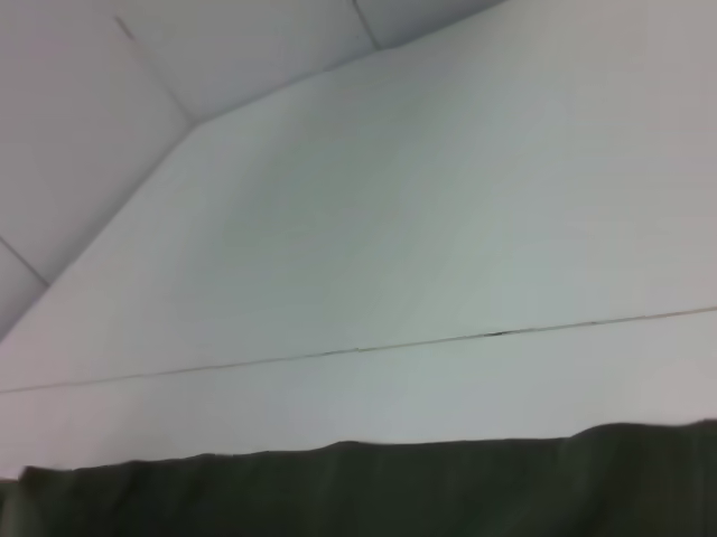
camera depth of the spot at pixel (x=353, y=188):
69 cm
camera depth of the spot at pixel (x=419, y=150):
68 cm
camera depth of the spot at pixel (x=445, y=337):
44 cm
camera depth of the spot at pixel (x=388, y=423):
40 cm
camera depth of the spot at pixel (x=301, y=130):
92 cm
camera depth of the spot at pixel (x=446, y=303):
47 cm
